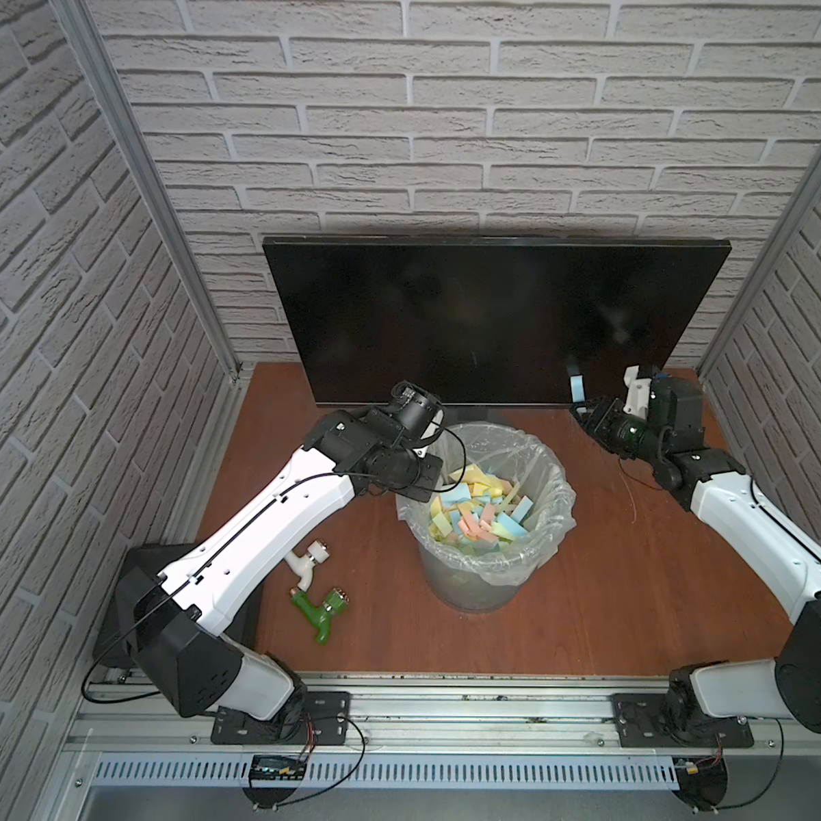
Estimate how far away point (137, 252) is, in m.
0.882
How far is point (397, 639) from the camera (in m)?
0.834
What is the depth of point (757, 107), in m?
0.813
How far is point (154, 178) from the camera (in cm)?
88.3
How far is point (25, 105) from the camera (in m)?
0.637
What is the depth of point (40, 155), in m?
0.664
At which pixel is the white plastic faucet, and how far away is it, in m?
(301, 566), 0.896 m
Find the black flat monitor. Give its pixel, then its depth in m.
(488, 321), 0.977 m
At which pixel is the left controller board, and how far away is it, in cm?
(262, 767), 73.4 cm
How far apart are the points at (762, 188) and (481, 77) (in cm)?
55.7
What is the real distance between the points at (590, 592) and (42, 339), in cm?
93.1
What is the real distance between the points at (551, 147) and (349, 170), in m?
0.361
